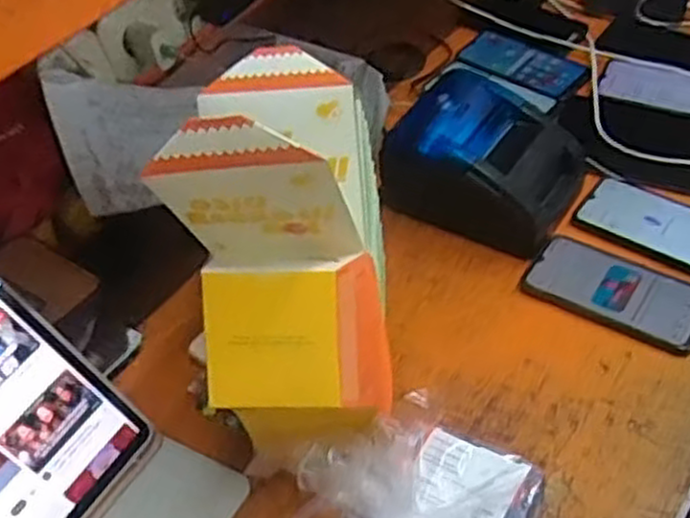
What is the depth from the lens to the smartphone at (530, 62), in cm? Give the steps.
Opposite edges: (468, 43), (580, 87)
Physical span parallel to the image plane ≈ 15.1 cm
Span in pixels = sqrt((580 - 468)^2 + (87 - 43)^2) = 120 px
Focal length ≈ 750 px
Distance from the camera = focal length * physical span / span in pixels = 750 * 15.1 / 120 = 94.4 cm
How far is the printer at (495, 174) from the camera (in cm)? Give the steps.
Opposite edges: (398, 120), (557, 225)
Physical span parallel to the image plane ≈ 19.6 cm
Span in pixels = sqrt((557 - 398)^2 + (225 - 120)^2) = 191 px
Distance from the camera = focal length * physical span / span in pixels = 750 * 19.6 / 191 = 77.0 cm
